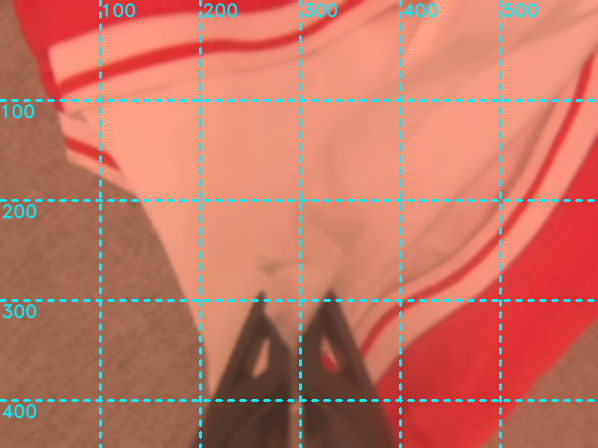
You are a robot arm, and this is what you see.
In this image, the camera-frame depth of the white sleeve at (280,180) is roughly 16.8 centimetres.
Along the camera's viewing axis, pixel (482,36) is 16.0 centimetres out.
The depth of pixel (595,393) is 18.9 centimetres.
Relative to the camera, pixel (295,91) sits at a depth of 17.4 centimetres.
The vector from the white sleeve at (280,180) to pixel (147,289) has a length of 6.0 centimetres.
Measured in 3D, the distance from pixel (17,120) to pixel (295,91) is 9.6 centimetres.
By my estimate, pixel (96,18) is 17.2 centimetres from the camera.
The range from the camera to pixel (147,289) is 18.6 centimetres.
